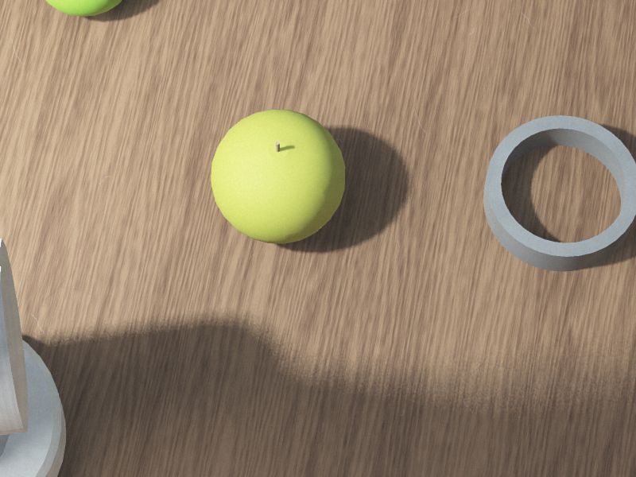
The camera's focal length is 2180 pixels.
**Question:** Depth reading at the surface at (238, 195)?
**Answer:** In camera coordinates, the surface at (238, 195) has a depth of 1.28 m.

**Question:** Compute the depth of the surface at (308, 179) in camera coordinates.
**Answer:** Seen from the camera, the surface at (308, 179) lies at a depth of 1.27 m.

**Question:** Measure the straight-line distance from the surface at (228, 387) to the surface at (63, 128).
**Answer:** Measured in 3D, the distance from the surface at (228, 387) to the surface at (63, 128) is 0.20 m.

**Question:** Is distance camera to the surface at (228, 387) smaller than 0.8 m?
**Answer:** No

